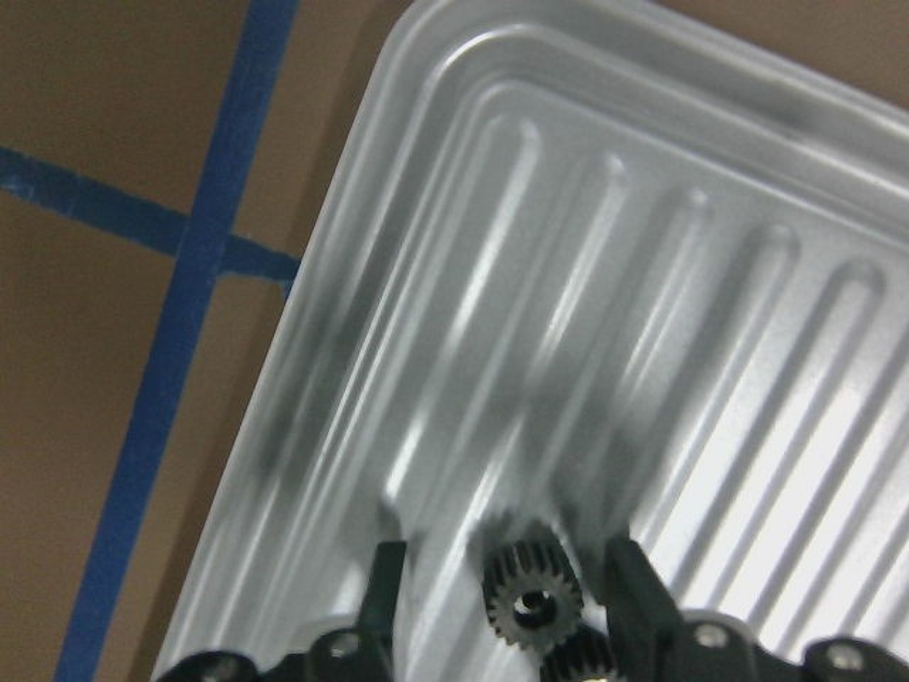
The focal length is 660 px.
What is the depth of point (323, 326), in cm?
14.7
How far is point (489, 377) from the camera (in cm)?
14.9
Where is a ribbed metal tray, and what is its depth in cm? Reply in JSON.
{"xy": [601, 291], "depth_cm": 14.5}
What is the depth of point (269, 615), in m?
0.160
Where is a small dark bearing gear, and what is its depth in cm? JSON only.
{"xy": [531, 590], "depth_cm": 14.7}
